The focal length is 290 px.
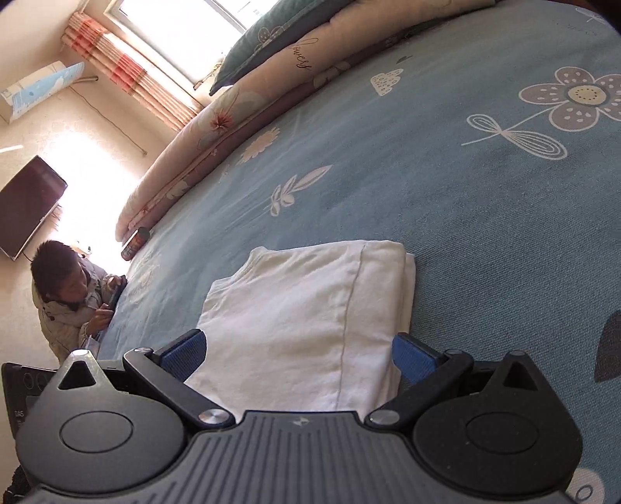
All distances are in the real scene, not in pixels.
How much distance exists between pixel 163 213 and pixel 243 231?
90.0 centimetres

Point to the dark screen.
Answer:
(27, 205)

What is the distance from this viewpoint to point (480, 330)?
14.0 centimetres

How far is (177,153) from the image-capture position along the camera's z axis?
3.069 ft

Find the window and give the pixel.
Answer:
(186,35)

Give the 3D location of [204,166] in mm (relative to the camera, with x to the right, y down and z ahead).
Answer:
(-352, -364, 967)

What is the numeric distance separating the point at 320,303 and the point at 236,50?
0.967 m

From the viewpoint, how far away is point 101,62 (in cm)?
171.5

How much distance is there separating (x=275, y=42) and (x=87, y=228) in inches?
73.93

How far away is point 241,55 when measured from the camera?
2.466 ft

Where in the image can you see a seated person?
(65, 298)

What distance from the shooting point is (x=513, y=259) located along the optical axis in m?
0.145

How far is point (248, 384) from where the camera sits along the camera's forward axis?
20.7cm

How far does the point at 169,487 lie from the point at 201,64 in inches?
114.22

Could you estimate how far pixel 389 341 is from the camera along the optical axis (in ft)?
0.518

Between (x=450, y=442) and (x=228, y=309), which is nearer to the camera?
(x=450, y=442)

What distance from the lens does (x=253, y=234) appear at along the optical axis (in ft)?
1.368

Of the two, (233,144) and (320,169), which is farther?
(233,144)

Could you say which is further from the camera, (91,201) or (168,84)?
(168,84)

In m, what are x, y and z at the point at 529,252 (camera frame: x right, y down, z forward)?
(0.145, -0.008, 0.138)
